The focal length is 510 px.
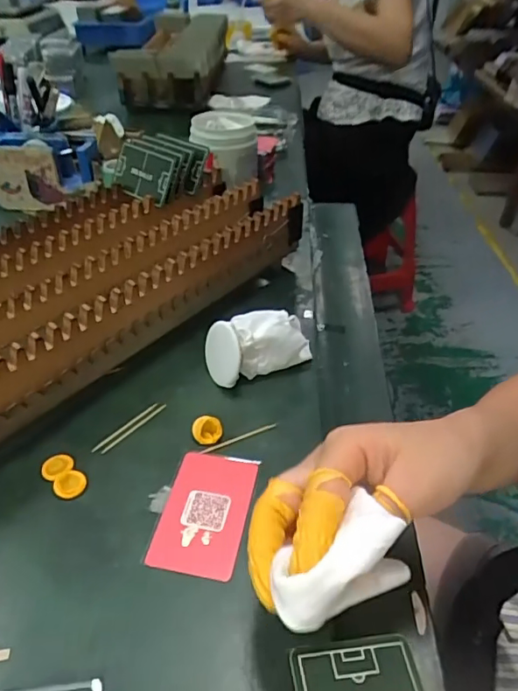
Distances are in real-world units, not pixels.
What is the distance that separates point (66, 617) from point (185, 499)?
0.094 meters

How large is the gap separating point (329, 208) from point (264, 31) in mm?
976

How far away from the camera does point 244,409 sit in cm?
40.4

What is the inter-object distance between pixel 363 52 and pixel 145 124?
0.536 m

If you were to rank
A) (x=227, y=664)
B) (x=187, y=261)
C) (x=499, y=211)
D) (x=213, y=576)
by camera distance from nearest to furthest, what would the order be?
(x=227, y=664) < (x=213, y=576) < (x=187, y=261) < (x=499, y=211)

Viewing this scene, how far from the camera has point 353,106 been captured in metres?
1.284

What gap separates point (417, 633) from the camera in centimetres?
29.0

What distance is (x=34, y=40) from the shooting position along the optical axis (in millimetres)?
1031

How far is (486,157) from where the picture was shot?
8.274 feet

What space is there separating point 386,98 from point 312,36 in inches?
9.34

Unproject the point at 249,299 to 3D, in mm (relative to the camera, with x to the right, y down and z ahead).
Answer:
(-9, -46, 514)

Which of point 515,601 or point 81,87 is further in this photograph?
point 81,87

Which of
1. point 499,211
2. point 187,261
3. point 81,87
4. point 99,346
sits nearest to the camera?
point 99,346

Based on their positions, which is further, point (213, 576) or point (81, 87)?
point (81, 87)

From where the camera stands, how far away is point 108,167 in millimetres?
601

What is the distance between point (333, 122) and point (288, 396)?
1.121 meters

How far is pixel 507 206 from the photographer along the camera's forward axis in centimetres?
216.9

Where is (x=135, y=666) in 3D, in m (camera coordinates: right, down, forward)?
(-0.065, 0.169, 0.269)

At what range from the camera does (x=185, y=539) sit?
0.323m

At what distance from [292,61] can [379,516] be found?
127.5 centimetres

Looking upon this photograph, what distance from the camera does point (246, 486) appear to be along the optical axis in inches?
13.85

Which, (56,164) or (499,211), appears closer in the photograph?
(56,164)

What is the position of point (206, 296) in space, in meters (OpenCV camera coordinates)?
(-0.048, -0.044, 0.468)
